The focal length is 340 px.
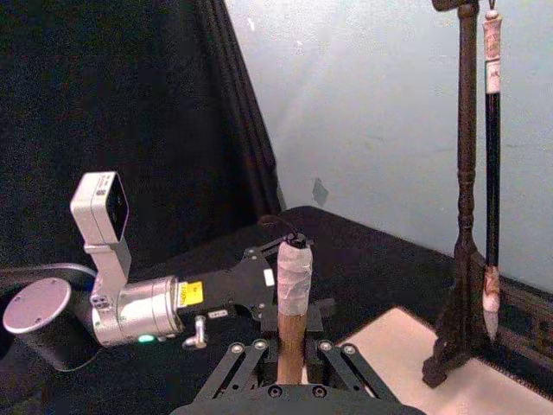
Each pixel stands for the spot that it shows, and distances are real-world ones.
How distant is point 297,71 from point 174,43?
34.8 centimetres

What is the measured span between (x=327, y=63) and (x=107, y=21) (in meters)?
0.521

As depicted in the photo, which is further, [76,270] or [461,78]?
[76,270]

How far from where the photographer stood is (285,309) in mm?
134

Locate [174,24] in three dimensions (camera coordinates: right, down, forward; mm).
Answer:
(-245, -448, 825)

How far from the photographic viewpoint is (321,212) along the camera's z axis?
80.2cm

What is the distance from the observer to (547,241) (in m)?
0.394

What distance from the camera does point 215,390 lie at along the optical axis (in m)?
0.108

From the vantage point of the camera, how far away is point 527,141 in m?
0.373

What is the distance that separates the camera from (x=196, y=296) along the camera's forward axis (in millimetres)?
329

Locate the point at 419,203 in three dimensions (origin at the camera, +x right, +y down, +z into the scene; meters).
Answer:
(0.233, -0.007, 0.545)

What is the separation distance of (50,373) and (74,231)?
38.6 cm

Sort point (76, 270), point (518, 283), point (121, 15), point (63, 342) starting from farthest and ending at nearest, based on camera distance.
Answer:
point (121, 15)
point (518, 283)
point (76, 270)
point (63, 342)

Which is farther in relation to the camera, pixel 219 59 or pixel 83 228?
pixel 219 59

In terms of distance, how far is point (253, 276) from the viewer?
33.8 cm

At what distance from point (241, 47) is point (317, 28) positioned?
0.325 metres

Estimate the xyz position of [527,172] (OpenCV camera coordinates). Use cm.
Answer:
(28.9, -4.0, 38.5)

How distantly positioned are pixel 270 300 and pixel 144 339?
0.420 ft

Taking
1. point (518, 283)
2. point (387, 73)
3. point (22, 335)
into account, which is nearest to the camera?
point (22, 335)

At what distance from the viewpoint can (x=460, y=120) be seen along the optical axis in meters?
0.261

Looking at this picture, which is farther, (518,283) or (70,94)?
(70,94)

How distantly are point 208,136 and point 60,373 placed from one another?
2.033 ft

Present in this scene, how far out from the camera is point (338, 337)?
0.426 meters
